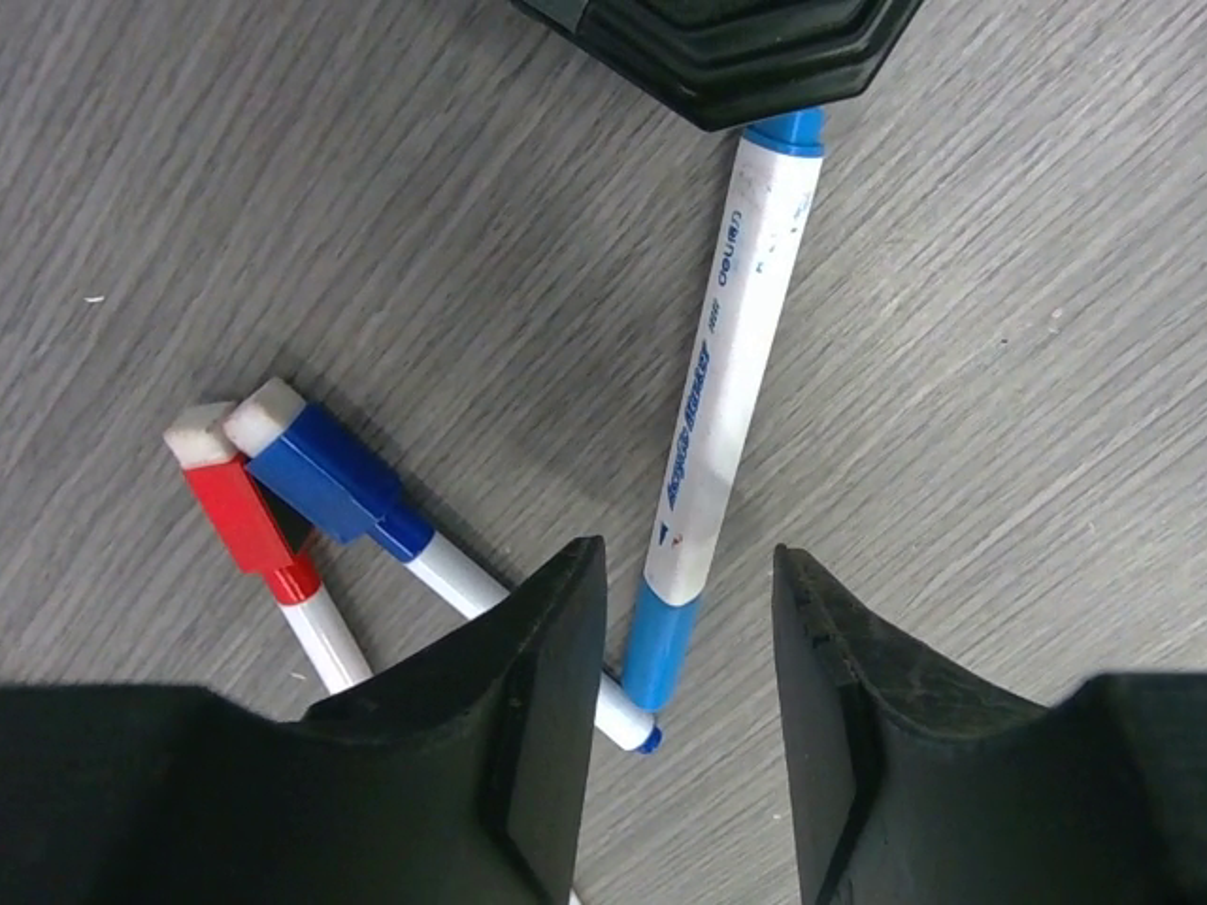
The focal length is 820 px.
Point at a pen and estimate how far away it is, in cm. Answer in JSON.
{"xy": [774, 164], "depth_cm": 12.0}
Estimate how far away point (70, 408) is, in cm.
14.9
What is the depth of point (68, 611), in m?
0.172
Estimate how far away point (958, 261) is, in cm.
13.9
